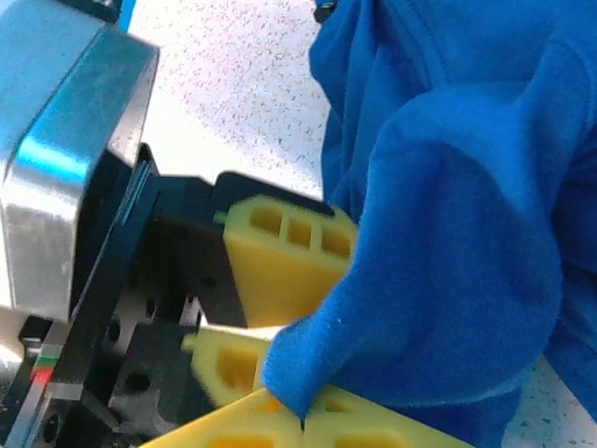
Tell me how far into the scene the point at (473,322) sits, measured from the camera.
It's 10.8 cm away.
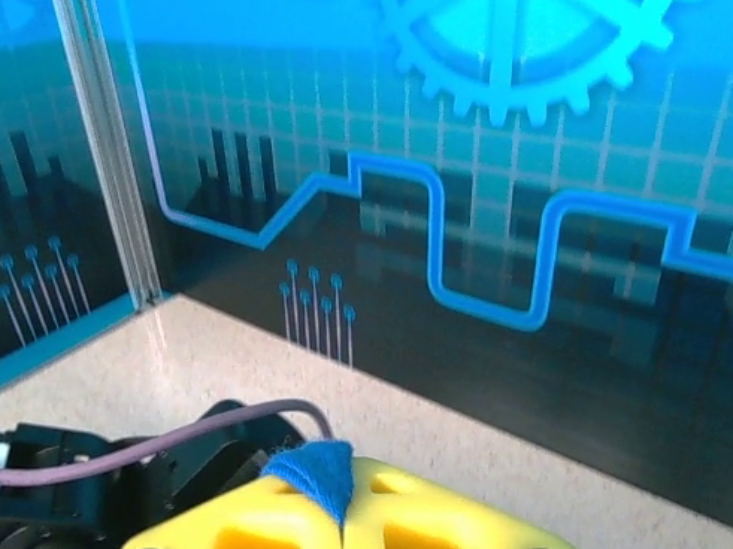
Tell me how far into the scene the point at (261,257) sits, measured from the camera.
It's 79.3 cm away.
